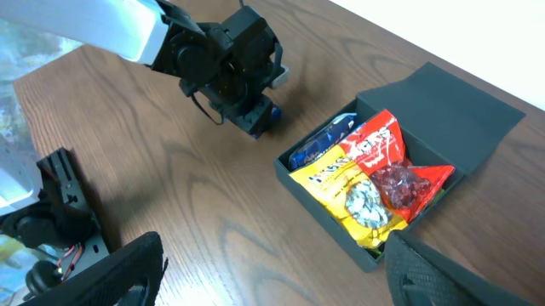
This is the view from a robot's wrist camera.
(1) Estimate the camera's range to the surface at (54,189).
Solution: 39cm
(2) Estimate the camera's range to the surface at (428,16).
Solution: 57cm
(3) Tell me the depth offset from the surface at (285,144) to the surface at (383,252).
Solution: -18cm
